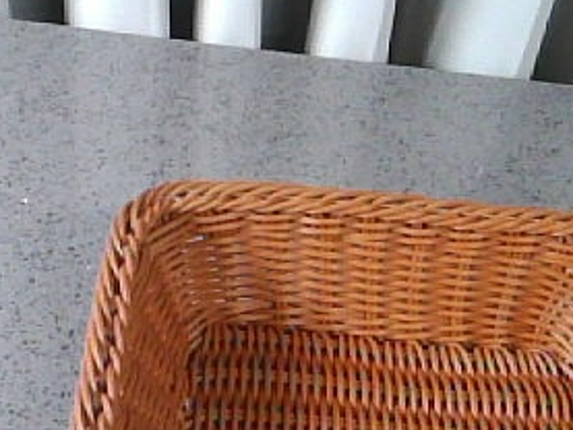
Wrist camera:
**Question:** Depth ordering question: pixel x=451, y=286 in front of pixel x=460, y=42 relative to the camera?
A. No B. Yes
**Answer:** B

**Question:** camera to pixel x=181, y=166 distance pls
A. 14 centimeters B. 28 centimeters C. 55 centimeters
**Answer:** C

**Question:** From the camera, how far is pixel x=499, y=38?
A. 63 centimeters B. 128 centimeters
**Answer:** A

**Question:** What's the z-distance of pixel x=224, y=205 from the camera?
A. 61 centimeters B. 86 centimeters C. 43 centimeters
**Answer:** C

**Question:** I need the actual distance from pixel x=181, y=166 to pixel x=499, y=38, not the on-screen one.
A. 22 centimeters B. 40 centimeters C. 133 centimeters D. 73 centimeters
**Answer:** A

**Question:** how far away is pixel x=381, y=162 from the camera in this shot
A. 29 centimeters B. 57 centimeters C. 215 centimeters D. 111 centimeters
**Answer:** B

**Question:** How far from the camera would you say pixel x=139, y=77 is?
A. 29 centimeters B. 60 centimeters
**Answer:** B

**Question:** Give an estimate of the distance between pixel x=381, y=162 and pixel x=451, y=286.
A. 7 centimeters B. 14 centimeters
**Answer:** B

